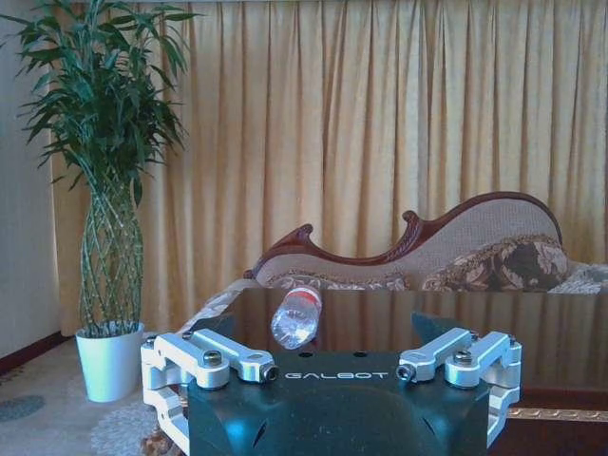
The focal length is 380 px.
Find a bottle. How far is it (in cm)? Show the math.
Location: (295, 317)
Opposite edges: (274, 314), (318, 321)
Size in the image = sqrt((318 - 274)^2 + (321 - 314)^2) = 45 px
True size: about 6.3 cm
Depth = focal length * true size / size in the image = 380 * 6.3 / 45 = 53.2 cm
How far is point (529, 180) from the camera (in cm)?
250.9
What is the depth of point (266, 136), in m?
2.539
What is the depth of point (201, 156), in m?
2.553
